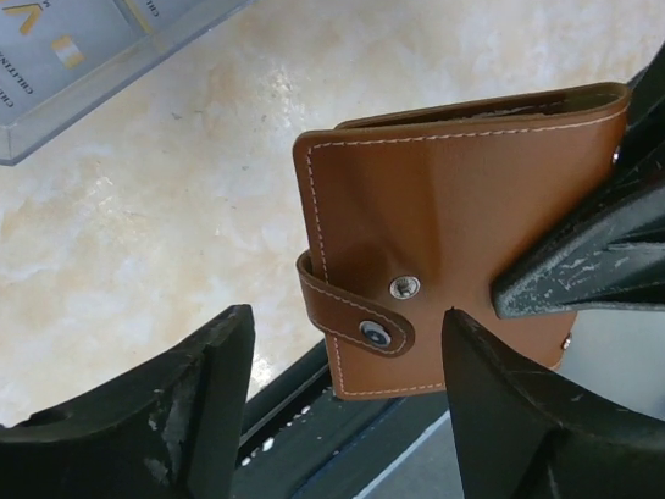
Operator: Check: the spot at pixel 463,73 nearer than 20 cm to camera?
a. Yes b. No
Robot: b. No
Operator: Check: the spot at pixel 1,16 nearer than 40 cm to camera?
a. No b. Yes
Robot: b. Yes
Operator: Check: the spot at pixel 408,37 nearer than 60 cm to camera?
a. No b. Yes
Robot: b. Yes
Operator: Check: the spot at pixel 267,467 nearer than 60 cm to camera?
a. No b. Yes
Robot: b. Yes
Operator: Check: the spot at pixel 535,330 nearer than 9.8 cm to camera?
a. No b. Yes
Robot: a. No
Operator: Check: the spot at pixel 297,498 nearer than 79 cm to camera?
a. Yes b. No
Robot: a. Yes
